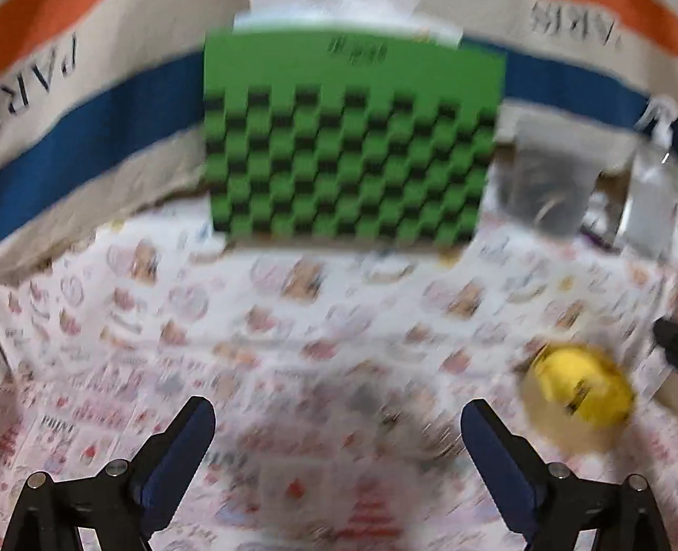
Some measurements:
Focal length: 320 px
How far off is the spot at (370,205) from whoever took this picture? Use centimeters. approximately 19.2cm
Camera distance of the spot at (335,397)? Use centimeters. approximately 25.9cm
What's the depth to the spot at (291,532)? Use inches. approximately 5.9in
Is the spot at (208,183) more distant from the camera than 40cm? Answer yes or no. no
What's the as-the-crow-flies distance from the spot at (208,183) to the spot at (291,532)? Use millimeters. approximately 221mm
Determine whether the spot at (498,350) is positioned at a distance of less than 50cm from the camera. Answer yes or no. yes
